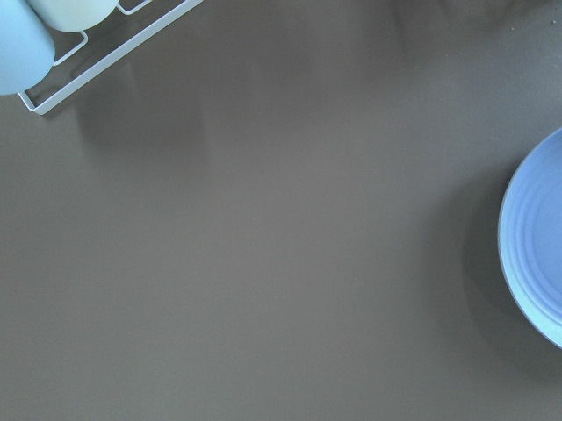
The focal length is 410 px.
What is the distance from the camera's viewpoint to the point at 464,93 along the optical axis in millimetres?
389

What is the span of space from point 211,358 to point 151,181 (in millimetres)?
178

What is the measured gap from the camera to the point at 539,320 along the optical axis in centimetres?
35.9

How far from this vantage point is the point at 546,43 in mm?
389

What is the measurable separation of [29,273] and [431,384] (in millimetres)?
395

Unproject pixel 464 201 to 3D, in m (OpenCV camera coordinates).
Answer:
(0.172, -0.011, 0.385)

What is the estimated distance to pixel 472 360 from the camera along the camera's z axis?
1.240 feet

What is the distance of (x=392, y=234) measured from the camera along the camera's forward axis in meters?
0.385

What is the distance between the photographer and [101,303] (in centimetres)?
38.9

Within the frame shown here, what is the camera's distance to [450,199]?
385 millimetres

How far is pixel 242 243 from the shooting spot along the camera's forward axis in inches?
15.27

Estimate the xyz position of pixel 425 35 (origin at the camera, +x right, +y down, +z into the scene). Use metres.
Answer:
(0.138, -0.171, 0.392)

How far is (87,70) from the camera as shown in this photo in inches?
15.30

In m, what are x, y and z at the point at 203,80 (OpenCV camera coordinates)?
(-0.076, -0.129, 0.395)

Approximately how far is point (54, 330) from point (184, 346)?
127 mm

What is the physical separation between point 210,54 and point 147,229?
180 mm

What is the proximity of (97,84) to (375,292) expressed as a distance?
33.5 cm

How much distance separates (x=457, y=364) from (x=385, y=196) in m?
0.169
